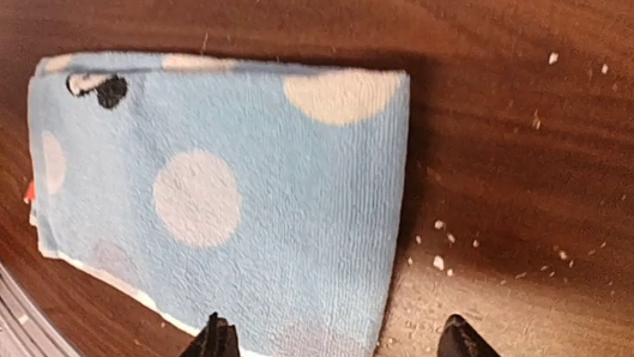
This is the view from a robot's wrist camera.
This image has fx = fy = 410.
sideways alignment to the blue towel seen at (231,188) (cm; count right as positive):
-4.3
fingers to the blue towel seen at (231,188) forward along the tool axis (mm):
80
